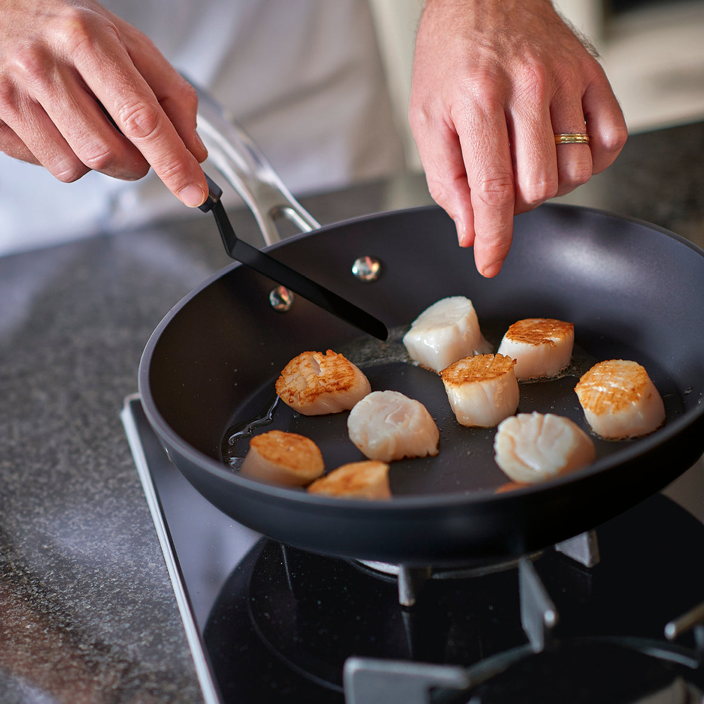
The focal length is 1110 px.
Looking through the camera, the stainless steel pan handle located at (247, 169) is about 61.5 centimeters away.
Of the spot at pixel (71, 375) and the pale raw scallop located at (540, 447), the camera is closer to the pale raw scallop located at (540, 447).
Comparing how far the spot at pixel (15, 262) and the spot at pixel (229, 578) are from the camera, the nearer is the spot at pixel (229, 578).
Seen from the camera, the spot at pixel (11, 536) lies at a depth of 52.1 centimeters.
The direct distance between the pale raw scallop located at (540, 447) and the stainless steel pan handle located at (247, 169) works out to 25.6 centimeters.
